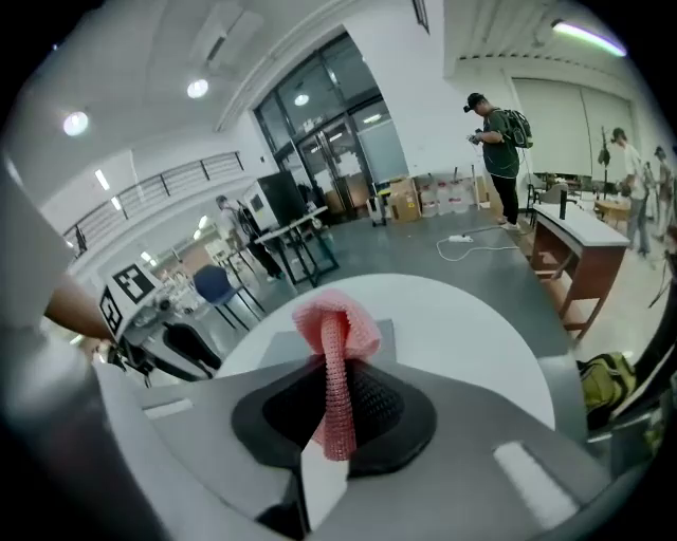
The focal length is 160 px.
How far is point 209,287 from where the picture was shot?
1.659 metres

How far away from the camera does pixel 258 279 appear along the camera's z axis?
3062mm

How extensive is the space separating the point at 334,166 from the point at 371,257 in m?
3.049

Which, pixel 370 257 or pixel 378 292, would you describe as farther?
pixel 370 257

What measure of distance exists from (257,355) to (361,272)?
1618 mm

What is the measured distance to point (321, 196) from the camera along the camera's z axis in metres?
4.315

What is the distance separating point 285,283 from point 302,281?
1.269ft

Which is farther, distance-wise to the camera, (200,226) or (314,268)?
(200,226)

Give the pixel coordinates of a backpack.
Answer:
(517, 129)

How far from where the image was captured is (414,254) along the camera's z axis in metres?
1.713

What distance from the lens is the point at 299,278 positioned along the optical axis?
2.270m

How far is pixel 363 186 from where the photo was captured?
363.8cm

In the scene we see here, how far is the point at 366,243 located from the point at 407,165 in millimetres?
1922

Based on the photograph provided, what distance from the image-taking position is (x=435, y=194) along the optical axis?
2.366 m

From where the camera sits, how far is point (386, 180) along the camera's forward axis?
3302mm

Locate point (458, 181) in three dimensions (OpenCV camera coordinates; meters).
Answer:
(1.998, -1.545, 2.057)

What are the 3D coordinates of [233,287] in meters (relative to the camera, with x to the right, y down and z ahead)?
(-1.289, 0.169, 1.763)

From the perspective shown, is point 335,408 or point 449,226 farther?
point 449,226
